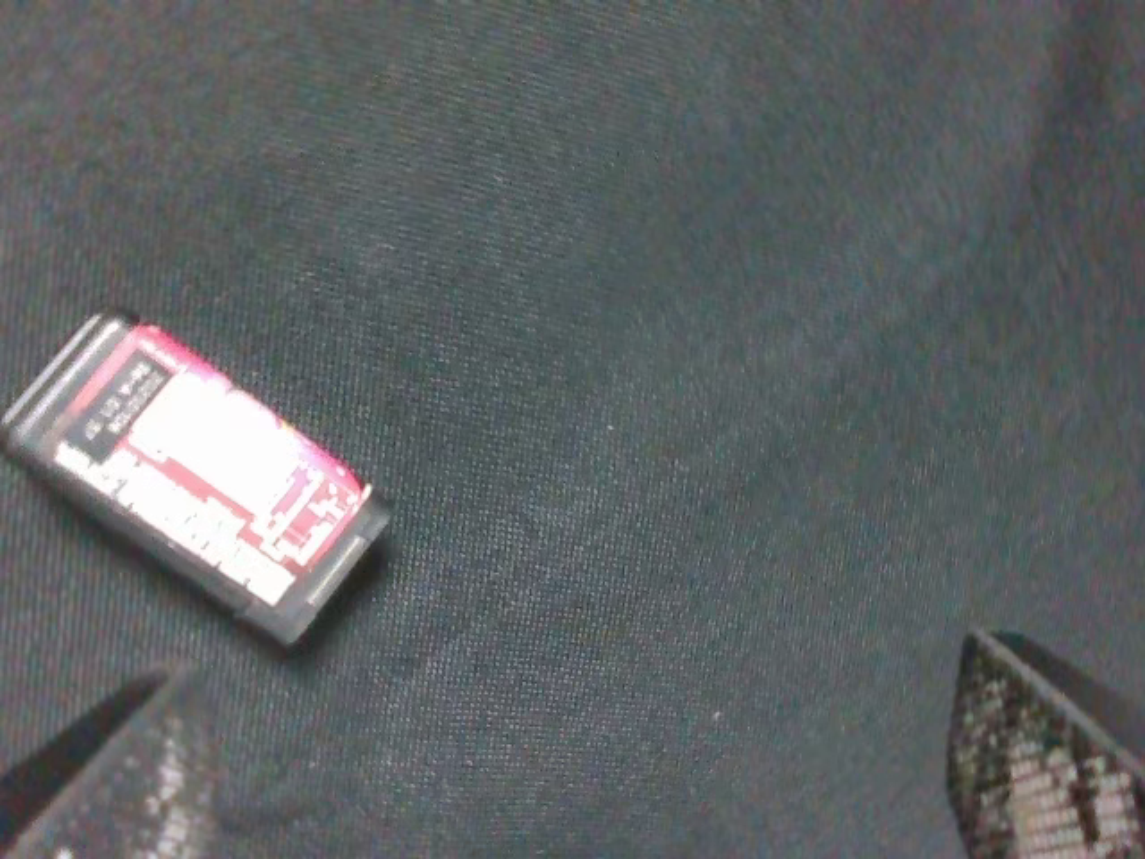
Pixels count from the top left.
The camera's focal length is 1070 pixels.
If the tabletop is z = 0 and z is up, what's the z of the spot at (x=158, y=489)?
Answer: 4.4 cm.
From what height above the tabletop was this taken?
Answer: 29.3 cm.
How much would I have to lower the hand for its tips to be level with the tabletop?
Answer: 18.8 cm.
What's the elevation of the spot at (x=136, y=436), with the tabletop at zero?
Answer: 4.3 cm.
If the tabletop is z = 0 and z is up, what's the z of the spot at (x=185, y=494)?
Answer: 4.4 cm.
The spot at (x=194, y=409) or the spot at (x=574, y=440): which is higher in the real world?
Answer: The spot at (x=194, y=409).
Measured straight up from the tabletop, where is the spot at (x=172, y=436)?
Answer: 4.3 cm.
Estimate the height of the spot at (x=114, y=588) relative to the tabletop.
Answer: 0.0 cm.
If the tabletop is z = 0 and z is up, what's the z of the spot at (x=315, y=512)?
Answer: 4.3 cm.
